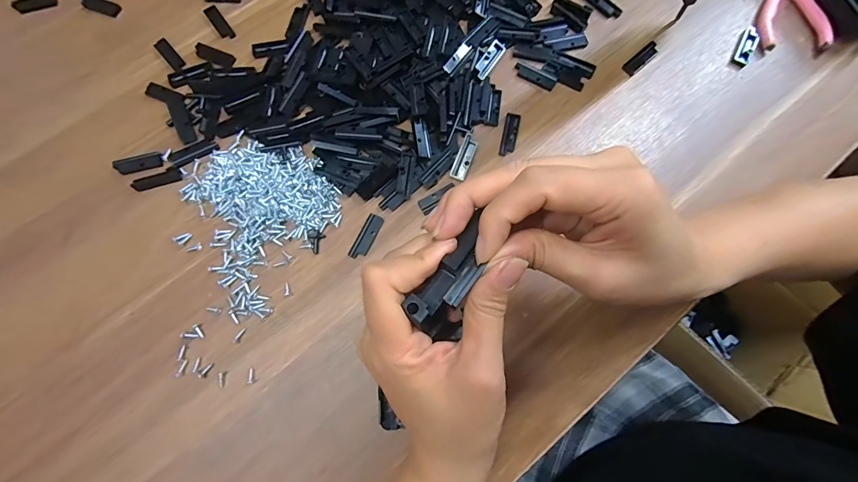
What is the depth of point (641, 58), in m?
0.309
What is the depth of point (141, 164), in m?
0.288
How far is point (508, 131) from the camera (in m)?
0.295
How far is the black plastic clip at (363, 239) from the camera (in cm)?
27.7
